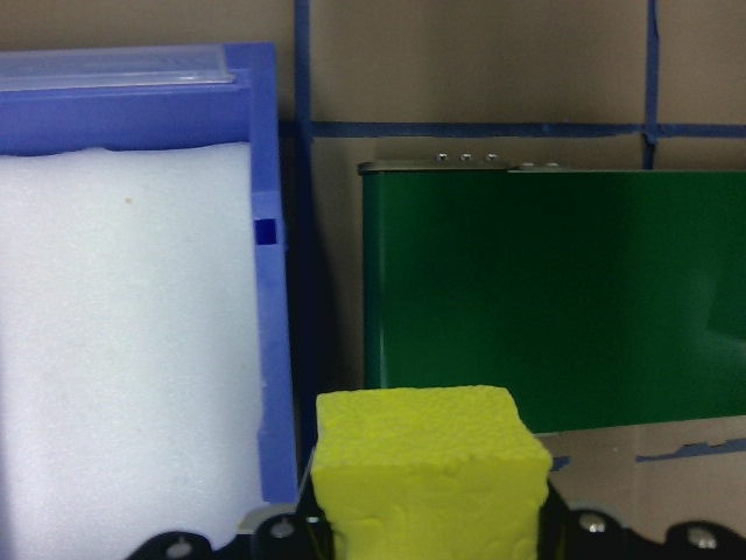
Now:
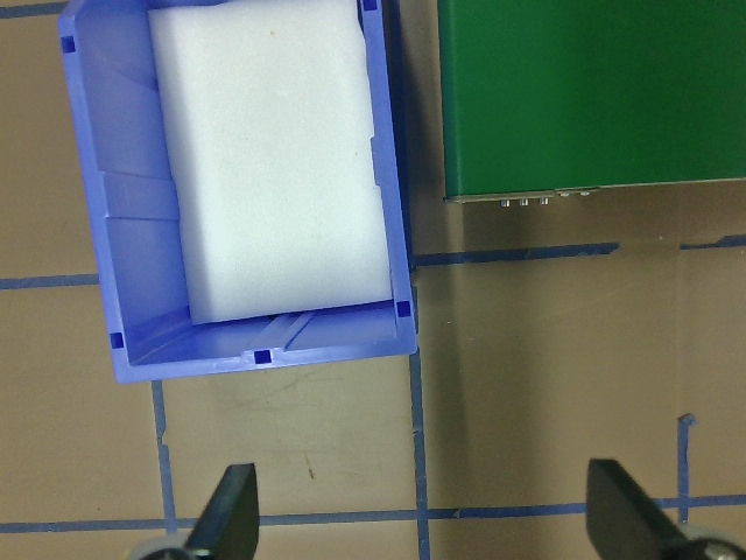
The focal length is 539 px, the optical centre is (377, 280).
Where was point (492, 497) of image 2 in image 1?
out of view
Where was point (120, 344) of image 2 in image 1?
out of view
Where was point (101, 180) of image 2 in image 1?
out of view
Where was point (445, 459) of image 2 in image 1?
out of view
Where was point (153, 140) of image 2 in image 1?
out of view
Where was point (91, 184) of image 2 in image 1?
out of view
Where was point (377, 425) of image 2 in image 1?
out of view
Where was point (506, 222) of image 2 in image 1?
hidden
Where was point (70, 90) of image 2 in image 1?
out of view
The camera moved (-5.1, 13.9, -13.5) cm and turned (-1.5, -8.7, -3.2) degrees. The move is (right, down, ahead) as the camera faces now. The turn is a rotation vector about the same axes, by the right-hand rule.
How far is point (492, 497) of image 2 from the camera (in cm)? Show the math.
In image 1: out of view, so can't triangulate
Depth ≈ 50.4 cm
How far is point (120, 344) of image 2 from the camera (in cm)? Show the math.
In image 1: out of view, so can't triangulate
Depth ≈ 36.0 cm
